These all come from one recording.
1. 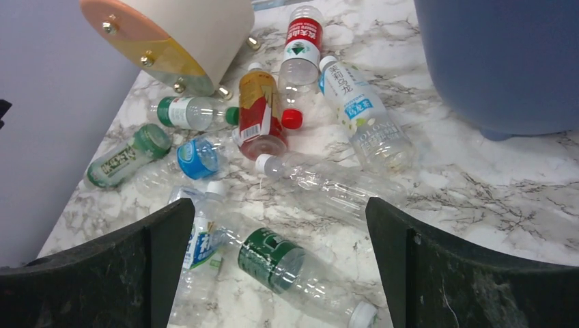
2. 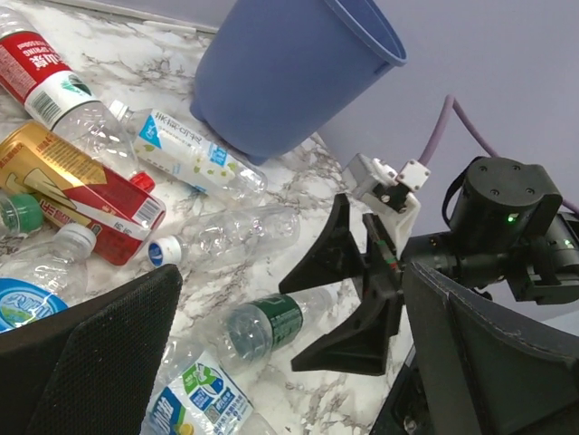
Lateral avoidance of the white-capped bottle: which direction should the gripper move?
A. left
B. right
B. right
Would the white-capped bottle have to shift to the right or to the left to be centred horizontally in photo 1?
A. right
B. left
B. left
